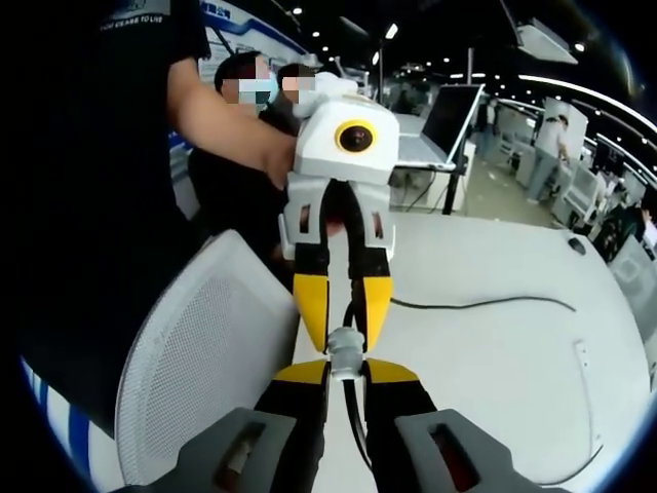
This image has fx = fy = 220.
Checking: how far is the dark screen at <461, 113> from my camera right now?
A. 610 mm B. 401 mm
B
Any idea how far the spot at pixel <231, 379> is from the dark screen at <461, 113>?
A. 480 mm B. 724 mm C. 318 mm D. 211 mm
B
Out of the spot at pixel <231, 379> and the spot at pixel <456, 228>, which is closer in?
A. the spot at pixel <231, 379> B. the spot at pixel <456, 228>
A
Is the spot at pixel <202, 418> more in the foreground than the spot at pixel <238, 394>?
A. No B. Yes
B
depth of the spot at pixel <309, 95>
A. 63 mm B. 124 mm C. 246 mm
B
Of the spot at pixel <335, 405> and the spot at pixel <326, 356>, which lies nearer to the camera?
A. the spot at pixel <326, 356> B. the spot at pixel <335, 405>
B
